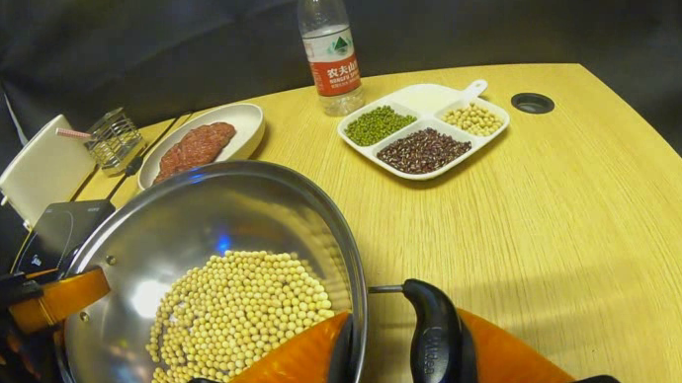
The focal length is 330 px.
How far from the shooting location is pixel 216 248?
0.254 m

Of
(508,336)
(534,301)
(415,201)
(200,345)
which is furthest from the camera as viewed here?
(415,201)

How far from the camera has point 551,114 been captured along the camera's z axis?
0.291 metres

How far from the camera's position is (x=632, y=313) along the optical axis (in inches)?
4.77

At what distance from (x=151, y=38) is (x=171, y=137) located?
0.256 m

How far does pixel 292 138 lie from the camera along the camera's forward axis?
39.8 cm

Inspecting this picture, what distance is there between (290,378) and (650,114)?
689mm

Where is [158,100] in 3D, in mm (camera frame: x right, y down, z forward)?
(-402, -215, 573)

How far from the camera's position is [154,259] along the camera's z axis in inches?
9.64

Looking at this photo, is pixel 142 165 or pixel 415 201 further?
pixel 142 165

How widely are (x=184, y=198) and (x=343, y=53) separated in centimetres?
25.6

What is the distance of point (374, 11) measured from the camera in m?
0.398

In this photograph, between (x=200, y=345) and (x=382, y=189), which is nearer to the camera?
(x=200, y=345)

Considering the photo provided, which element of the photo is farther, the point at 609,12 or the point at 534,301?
the point at 609,12

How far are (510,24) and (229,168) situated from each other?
44.4 cm

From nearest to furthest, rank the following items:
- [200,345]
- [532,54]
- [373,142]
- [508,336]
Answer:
[508,336] → [200,345] → [373,142] → [532,54]

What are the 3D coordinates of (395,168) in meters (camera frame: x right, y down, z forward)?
(0.048, -0.023, 0.275)

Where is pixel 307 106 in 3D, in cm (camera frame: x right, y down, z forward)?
(-5.3, -14.5, 46.2)

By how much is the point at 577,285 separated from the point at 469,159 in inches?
6.45

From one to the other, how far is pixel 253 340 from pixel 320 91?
13.04 inches

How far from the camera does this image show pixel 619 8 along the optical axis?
0.859ft

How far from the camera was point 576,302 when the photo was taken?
0.146 m

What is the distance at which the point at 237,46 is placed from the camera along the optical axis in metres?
0.478
